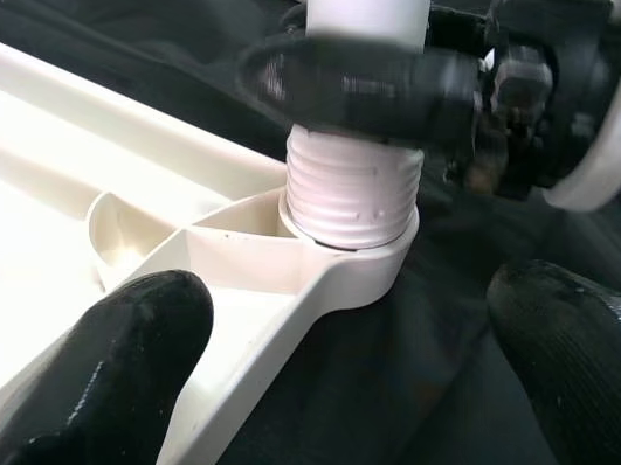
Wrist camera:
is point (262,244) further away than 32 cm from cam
no

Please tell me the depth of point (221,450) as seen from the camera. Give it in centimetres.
about 13.9 cm

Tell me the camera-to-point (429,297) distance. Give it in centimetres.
about 19.0 cm

